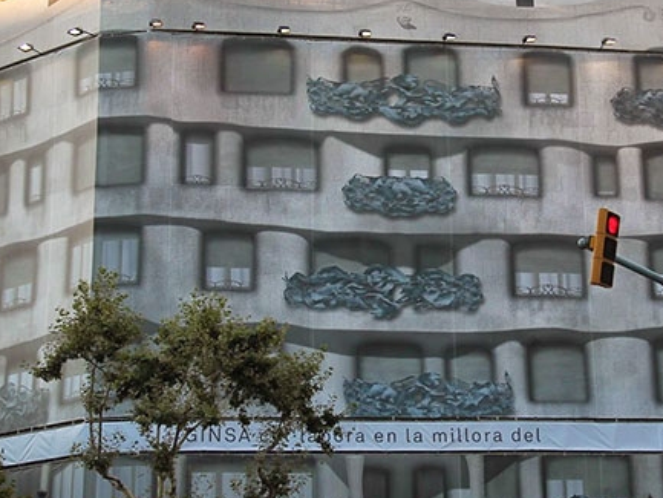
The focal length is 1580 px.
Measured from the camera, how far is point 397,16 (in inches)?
1976

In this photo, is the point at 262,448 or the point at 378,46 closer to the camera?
the point at 262,448

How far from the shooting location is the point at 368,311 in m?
47.0

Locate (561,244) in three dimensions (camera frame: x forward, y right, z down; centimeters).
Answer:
(4811, 701, -14)

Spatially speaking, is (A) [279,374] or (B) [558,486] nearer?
(A) [279,374]

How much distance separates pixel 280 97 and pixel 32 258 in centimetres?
897

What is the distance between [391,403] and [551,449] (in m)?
4.84

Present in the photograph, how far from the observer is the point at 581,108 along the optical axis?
49.6 m

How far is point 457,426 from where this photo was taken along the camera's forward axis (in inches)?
1800

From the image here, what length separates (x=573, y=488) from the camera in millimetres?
45654

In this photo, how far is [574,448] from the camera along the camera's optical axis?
150 ft

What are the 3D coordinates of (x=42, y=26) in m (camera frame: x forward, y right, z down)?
(51.28, -9.26, -7.12)

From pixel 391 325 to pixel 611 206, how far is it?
7.77m

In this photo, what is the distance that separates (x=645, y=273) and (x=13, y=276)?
32.5 meters

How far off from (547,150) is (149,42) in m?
12.8

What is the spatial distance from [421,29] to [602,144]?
6.79m

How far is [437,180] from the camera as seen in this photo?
48.4m

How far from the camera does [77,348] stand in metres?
33.0

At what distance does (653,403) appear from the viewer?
46.8 metres

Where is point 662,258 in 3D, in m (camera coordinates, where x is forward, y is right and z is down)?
(48.36, 10.19, 0.29)

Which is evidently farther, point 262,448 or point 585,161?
point 585,161
